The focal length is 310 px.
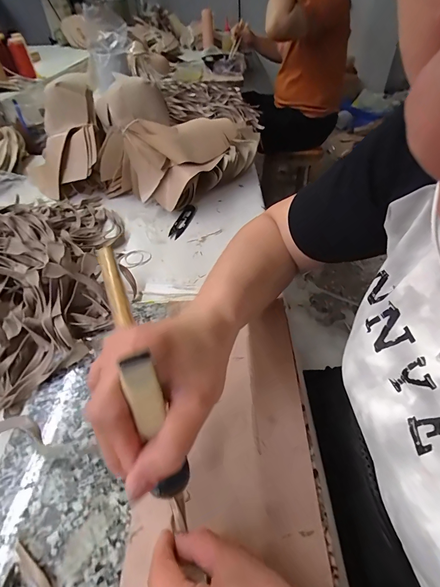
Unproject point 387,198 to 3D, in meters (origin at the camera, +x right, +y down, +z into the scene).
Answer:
(0.122, -0.069, 0.227)

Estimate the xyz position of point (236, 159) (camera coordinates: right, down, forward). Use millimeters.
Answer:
(34, -274, 636)

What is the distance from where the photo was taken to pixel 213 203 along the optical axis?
636 millimetres

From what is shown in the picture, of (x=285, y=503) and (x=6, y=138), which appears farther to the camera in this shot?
(x=6, y=138)

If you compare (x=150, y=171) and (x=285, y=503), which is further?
(x=150, y=171)

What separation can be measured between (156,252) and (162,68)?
1.475m

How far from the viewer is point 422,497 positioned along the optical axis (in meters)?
0.166

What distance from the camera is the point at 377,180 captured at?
0.234 metres

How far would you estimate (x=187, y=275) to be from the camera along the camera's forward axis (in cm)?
48.4

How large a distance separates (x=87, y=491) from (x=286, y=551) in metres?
0.164

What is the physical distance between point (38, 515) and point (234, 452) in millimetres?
164

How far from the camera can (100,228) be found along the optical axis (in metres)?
0.580

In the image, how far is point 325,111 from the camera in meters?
1.413

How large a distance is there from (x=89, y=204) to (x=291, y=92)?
1.161 metres

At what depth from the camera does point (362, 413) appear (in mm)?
221

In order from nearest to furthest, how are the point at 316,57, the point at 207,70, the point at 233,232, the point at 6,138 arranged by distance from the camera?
1. the point at 233,232
2. the point at 6,138
3. the point at 316,57
4. the point at 207,70

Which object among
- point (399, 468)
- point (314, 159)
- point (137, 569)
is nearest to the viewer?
point (399, 468)

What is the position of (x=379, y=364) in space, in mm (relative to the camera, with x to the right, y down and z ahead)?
(113, 50, 220)

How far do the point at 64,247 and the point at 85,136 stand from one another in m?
0.435

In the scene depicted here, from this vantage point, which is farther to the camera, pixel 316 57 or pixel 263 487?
pixel 316 57

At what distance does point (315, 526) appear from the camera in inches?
9.37

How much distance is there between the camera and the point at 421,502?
166mm

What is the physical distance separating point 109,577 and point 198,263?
0.379m
